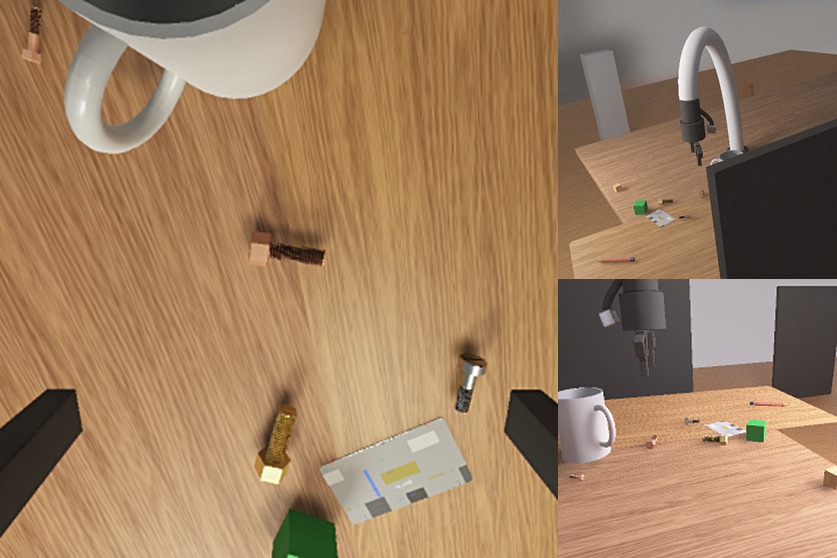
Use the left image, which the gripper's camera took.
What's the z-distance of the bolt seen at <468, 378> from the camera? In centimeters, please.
23.1 cm
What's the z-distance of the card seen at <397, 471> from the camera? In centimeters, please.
26.4 cm
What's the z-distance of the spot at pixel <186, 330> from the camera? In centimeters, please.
24.3 cm
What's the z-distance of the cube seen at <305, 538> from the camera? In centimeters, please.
26.2 cm
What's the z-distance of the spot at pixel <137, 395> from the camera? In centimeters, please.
25.8 cm
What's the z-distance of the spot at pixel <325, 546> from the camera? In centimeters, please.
26.1 cm
